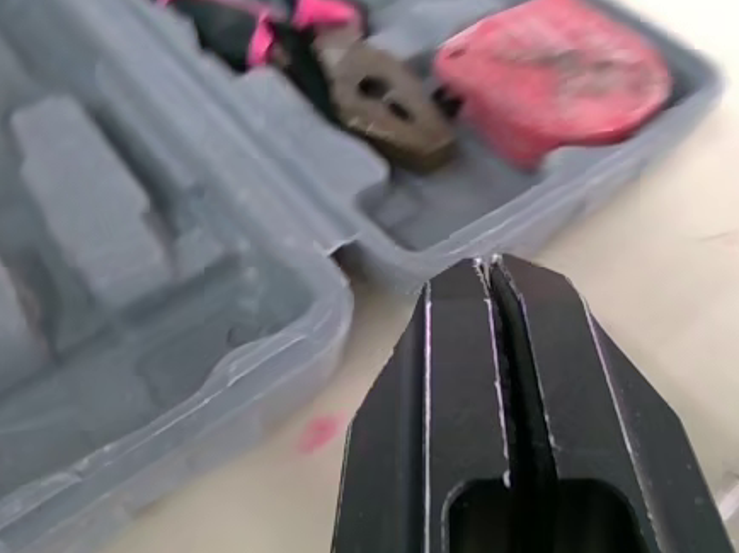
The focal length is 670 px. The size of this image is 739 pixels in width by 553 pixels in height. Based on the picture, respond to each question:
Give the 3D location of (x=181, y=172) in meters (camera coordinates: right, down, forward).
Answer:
(-0.043, -0.024, 0.156)

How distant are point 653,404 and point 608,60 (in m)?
0.133

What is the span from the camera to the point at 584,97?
6.39 inches

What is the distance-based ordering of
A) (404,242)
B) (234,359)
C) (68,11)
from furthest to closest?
(68,11), (404,242), (234,359)

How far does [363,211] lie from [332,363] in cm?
3.8

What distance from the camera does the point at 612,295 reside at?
0.492 feet

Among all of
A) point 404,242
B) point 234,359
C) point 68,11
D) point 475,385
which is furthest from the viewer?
point 68,11

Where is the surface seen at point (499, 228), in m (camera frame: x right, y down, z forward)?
(0.028, -0.011, 0.143)

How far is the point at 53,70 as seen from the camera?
182mm

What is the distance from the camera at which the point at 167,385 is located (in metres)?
0.133

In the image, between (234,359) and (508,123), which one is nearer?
(234,359)

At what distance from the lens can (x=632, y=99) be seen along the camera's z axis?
0.532ft

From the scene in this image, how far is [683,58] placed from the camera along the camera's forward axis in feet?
0.574

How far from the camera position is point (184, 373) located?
135 millimetres

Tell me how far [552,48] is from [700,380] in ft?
0.308

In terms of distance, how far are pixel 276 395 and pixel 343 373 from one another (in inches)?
0.84

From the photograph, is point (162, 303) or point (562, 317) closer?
point (562, 317)

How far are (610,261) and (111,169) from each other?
0.118 metres

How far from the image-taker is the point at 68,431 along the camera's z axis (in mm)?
129

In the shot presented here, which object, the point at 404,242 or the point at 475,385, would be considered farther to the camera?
the point at 404,242

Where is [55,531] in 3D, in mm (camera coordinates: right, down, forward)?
(-48, 39, 108)

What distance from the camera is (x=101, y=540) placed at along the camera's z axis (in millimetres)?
118

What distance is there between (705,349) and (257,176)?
0.349 feet
